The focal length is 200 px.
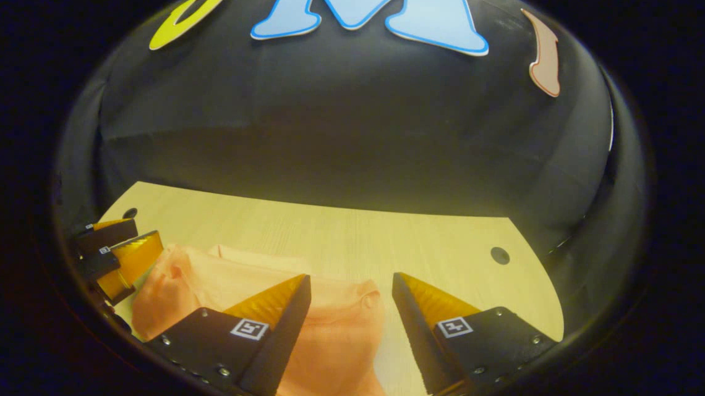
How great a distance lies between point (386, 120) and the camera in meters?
0.271

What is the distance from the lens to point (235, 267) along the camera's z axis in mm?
229

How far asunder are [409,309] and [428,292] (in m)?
0.020

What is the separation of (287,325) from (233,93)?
342mm

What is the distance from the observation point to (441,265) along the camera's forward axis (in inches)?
11.63

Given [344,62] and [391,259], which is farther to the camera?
[391,259]

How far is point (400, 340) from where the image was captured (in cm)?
18.4

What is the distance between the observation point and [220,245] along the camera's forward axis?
10.16 inches

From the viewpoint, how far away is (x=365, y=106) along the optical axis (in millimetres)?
256

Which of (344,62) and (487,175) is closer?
(344,62)

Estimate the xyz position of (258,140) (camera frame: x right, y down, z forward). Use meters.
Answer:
(-0.155, -0.108, 0.288)

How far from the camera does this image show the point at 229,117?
0.255 meters

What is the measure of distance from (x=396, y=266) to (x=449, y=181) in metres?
0.206

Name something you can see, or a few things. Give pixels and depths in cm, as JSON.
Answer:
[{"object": "shirt", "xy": [326, 332], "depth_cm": 17.5}]

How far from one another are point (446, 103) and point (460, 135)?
6.9 cm

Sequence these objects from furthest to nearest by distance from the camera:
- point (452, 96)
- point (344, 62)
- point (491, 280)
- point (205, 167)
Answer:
point (205, 167) → point (491, 280) → point (452, 96) → point (344, 62)

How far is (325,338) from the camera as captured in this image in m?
0.167

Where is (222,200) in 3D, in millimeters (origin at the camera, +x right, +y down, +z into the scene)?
(-276, 7, 353)
